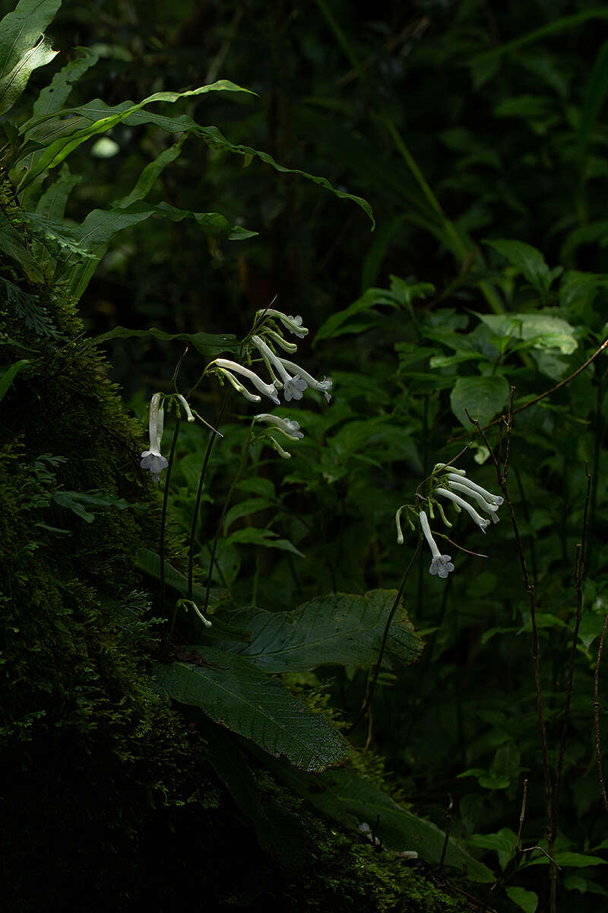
**Question:** How long is the flower corolla tube near (155, 440) (millimeters)? Use a full sentence.
**Answer:** In the real world, the longest dimension of the flower corolla tube near (155, 440) is about 42 millimeters.

**Question:** How much is the distance from the flower corolla tube near (155, 440) to the large green leaf near (133, 115) (millimeters)? Use a full sentence.
**Answer:** Between the flower corolla tube near (155, 440) and the large green leaf near (133, 115), the distance is 184 millimeters.

**Question:** What's the z-distance of the broad serrated leaf near (252, 707) from the camera (millimeters)? Use a full sentence.
**Answer:** The z-distance from the camera to the broad serrated leaf near (252, 707) is 585 millimeters.

**Question:** From this vantage point, how far off is the large green leaf near (133, 115) (millimeters)? Use a full sentence.
**Answer:** The large green leaf near (133, 115) lies at roughly 633 millimeters from the camera.

